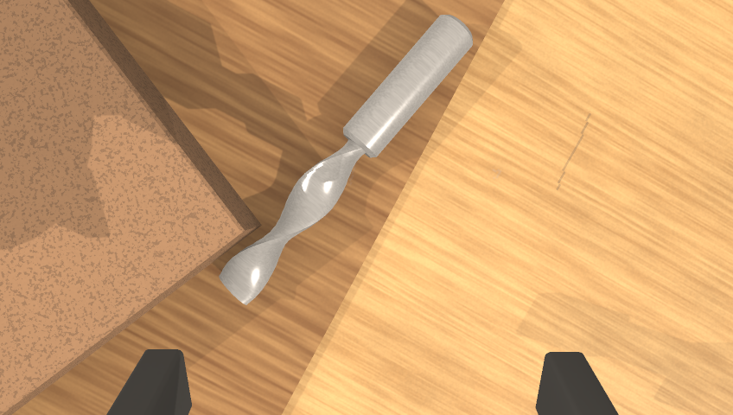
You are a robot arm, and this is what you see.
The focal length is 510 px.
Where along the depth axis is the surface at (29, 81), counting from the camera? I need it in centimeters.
12.8
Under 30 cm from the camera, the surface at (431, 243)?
yes
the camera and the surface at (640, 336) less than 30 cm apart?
yes
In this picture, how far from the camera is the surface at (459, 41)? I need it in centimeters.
14.3
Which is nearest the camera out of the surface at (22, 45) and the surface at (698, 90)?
surface at (22, 45)
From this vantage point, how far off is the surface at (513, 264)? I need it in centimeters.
15.9
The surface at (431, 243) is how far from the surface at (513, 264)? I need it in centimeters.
2.7
